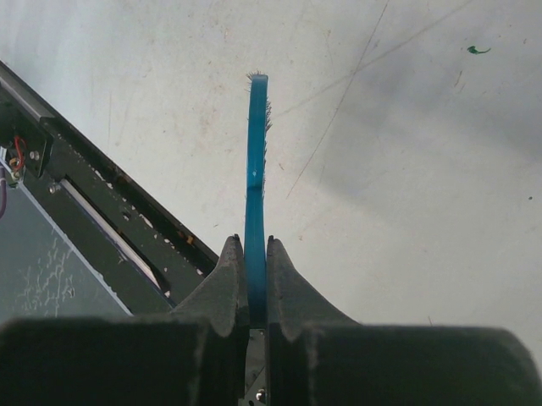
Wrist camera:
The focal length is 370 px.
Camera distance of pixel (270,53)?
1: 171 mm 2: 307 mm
2
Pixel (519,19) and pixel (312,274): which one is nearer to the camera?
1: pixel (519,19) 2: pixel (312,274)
1
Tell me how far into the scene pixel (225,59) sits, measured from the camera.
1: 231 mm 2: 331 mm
2
